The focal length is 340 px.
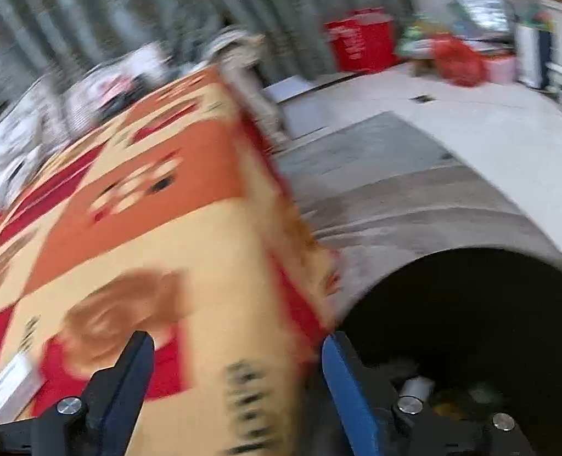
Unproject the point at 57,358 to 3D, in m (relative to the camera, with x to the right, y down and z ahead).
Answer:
(-0.192, 0.113, 0.232)

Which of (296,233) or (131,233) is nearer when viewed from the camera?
(131,233)

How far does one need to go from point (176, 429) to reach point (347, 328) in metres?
0.120

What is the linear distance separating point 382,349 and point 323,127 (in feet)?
4.474

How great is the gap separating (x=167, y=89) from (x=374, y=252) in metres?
0.758

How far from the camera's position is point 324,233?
97.9 centimetres

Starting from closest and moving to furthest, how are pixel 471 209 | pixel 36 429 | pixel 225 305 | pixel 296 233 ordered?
pixel 36 429 < pixel 225 305 < pixel 296 233 < pixel 471 209

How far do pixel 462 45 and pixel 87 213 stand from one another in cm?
175.1

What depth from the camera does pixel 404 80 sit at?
64.43 inches

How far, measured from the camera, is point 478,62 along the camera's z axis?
1.315 metres

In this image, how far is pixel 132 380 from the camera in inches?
3.47

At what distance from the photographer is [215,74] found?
0.869 metres

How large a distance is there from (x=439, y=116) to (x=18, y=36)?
90.82 inches

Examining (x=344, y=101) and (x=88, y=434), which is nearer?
(x=88, y=434)

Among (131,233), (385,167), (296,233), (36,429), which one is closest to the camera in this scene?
(36,429)

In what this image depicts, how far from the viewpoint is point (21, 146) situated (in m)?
1.435

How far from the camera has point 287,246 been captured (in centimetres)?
42.9

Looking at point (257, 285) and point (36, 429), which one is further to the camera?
point (257, 285)

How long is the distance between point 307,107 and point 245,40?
41.4 centimetres

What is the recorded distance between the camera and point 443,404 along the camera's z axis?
255 millimetres

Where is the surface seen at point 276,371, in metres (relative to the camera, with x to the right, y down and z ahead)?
(-0.001, 0.084, 0.186)

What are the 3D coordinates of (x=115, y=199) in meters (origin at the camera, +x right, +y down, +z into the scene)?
(-0.226, -0.043, 0.427)

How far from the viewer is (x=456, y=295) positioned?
0.218m
